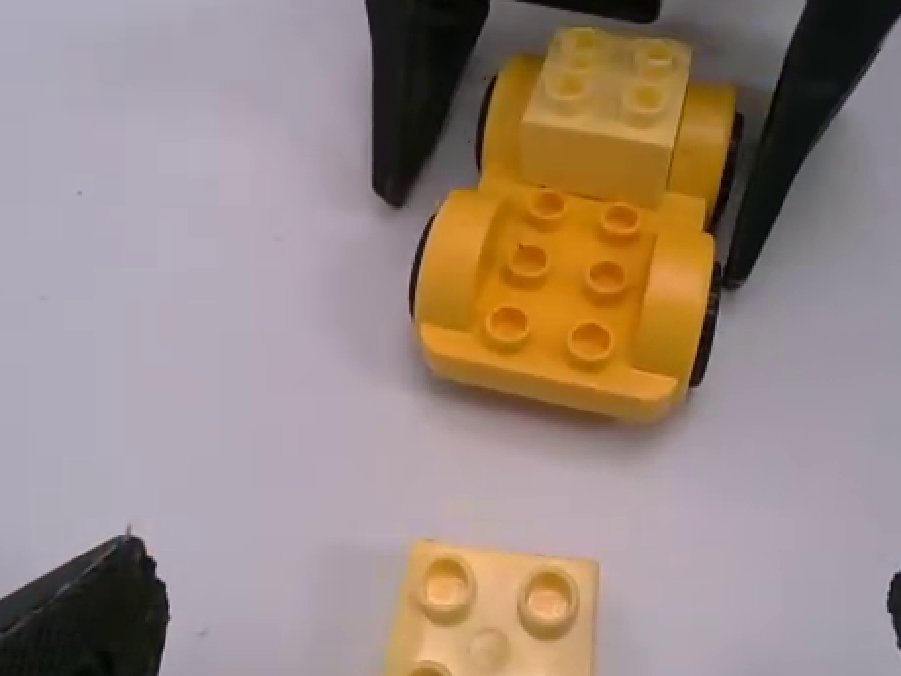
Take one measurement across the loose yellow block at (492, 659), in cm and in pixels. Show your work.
Actual span ≈ 3.1 cm
Edges: (387, 653), (592, 666)
Span in pixels = √((592 − 387)² + (666 − 653)²) = 205 px
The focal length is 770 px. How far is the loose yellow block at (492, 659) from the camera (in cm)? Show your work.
Depth = focal length × actual span ÷ span in pixels = 770 × 3.1 ÷ 205 = 11.6 cm
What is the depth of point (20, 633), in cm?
7.0
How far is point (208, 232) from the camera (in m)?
0.19
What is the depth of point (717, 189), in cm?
16.7
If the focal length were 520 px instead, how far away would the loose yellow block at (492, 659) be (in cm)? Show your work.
Depth = focal length × actual span ÷ span in pixels = 520 × 3.1 ÷ 205 = 7.9 cm
